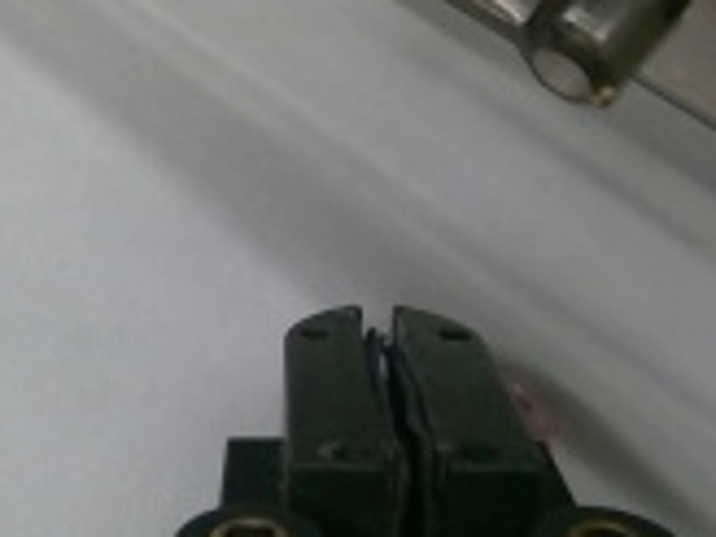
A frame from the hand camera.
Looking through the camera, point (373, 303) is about 11.7 centimeters away.
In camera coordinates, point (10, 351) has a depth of 11.5 centimeters.
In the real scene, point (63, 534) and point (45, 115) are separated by 5.6 centimeters, point to point.
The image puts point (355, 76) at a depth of 12.8 centimeters.
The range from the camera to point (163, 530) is 10.7 centimeters.
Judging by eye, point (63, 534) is 10.7 centimeters from the camera.
